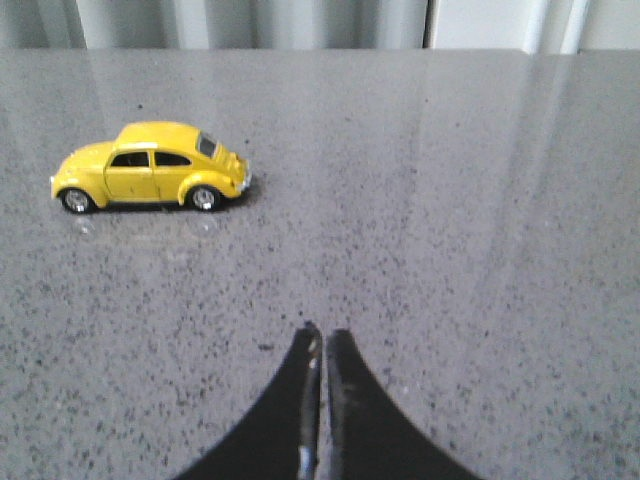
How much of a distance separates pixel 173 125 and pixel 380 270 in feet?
0.484

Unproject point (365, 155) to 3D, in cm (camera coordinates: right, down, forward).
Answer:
(3.0, -5.3, 34.8)

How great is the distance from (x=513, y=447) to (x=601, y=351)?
6.3 centimetres

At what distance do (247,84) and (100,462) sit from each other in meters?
0.400

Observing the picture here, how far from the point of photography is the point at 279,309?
21.3cm

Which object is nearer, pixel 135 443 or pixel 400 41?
pixel 135 443

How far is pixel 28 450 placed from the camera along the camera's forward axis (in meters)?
0.157

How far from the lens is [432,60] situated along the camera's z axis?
1.860ft

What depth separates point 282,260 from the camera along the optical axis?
0.242 metres

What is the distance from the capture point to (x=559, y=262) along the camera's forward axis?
243 millimetres

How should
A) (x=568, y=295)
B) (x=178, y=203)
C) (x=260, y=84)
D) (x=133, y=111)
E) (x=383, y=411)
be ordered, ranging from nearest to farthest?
1. (x=383, y=411)
2. (x=568, y=295)
3. (x=178, y=203)
4. (x=133, y=111)
5. (x=260, y=84)

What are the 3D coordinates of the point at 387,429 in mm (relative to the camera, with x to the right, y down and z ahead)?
(10, 30, 74)

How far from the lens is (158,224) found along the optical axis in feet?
0.886

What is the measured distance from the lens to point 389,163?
1.106 ft

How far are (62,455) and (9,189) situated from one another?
0.205 metres

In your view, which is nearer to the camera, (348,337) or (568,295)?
(348,337)

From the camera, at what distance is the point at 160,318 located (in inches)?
8.17

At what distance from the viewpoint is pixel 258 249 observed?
0.250 m

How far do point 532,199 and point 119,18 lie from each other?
53.5cm

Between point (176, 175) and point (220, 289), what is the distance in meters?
0.081

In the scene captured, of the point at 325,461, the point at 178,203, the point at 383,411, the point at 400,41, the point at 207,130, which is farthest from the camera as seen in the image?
the point at 400,41

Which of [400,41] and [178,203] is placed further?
[400,41]

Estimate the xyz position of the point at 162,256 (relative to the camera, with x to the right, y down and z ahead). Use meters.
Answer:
(-0.080, 0.013, 0.245)
